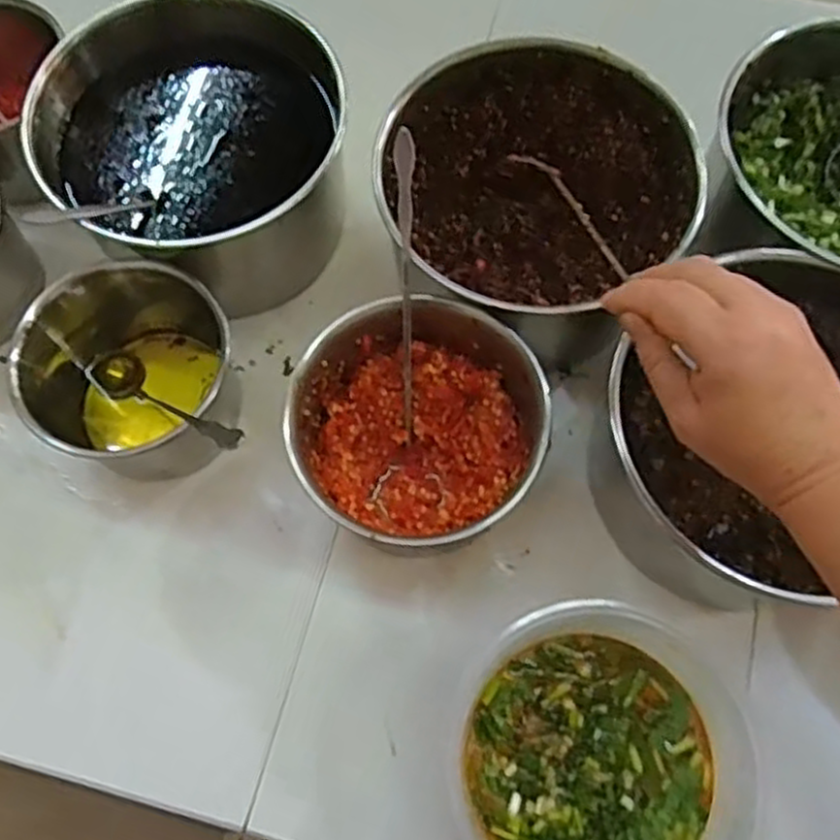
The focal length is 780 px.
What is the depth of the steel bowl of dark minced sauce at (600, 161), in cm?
56.5
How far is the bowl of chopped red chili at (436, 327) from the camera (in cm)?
52.0
